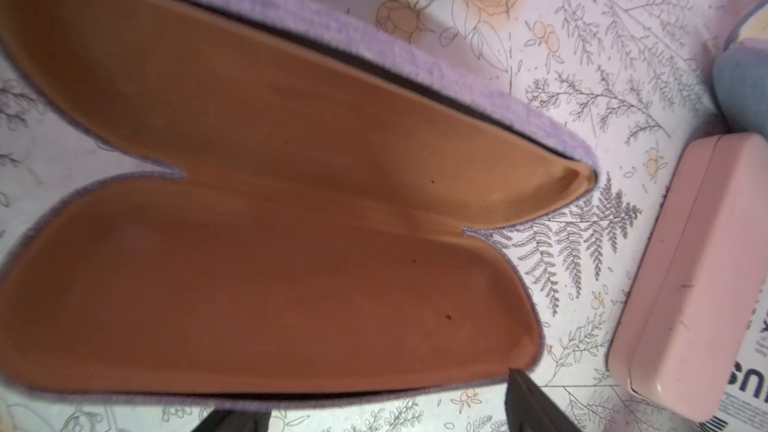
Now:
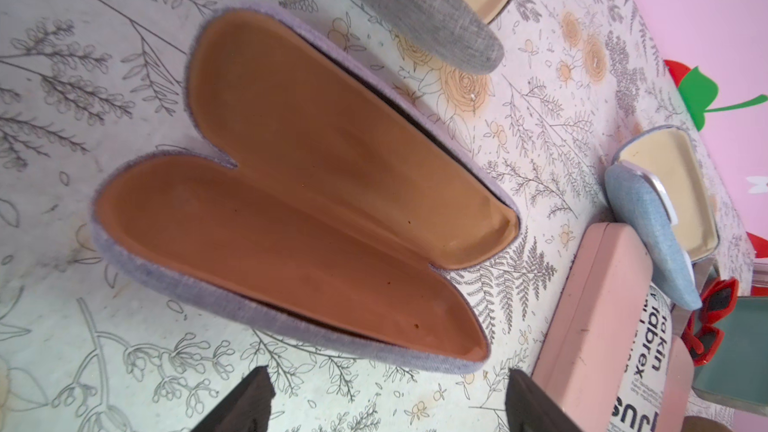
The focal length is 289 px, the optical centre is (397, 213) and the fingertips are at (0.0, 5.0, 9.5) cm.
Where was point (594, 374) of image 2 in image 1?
[701, 338]
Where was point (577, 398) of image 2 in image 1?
[677, 370]
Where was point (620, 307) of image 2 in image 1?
[741, 249]
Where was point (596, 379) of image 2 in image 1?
[704, 345]
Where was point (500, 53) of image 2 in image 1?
out of view
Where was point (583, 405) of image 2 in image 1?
[686, 377]
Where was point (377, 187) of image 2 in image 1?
[378, 150]
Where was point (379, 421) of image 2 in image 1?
[422, 413]
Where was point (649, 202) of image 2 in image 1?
out of view
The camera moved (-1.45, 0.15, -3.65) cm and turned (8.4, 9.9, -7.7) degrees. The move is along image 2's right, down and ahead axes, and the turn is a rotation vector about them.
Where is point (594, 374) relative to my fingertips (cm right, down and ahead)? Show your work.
In image 1: (701, 338)
Lens distortion: small, but non-square pixels can throw off triangulation
Estimated depth ≈ 21.6 cm
Right of the camera ≈ 14.8 cm
Down from the camera ≈ 11.2 cm
From the fingertips = (right, down, depth) − fingertips = (14.8, 11.2, 21.6) − (0.0, 5.0, 9.5) = (14.8, 6.2, 12.1) cm
Between the fingers? no
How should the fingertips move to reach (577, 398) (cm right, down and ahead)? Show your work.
In image 1: (677, 370)
Lens distortion: small, but non-square pixels can throw off triangulation
Estimated depth ≈ 20.7 cm
Right of the camera ≈ 13.0 cm
Down from the camera ≈ 12.4 cm
From the fingertips = (right, down, depth) − fingertips = (13.0, 12.4, 20.7) − (0.0, 5.0, 9.5) = (13.0, 7.4, 11.2) cm
Between the fingers? no
